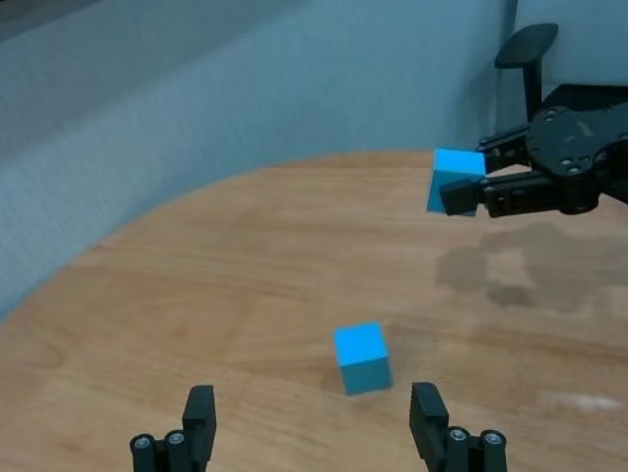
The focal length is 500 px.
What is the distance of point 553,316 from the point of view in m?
0.335

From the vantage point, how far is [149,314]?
1.366ft

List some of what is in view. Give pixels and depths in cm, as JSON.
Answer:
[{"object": "dark office chair", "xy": [521, 59], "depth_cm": 108.5}]

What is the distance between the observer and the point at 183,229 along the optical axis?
514 millimetres

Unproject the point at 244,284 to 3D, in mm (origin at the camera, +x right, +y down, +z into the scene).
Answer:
(-60, 42, 424)

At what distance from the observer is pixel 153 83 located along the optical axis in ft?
1.801

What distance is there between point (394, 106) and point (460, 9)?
0.303 metres

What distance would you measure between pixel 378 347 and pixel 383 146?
0.714m

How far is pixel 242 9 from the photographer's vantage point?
62.6cm

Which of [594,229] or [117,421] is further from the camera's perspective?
[594,229]

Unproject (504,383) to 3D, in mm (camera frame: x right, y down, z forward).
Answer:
(114, 89, 301)

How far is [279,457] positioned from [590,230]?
287 mm

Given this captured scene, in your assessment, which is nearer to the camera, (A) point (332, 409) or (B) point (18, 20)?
(A) point (332, 409)

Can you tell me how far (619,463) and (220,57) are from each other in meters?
0.560

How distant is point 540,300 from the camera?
1.138 ft

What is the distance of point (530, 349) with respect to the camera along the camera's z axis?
31.8cm

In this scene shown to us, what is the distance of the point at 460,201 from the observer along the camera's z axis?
30.4 centimetres

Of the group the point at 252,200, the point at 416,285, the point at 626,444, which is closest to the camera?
the point at 626,444
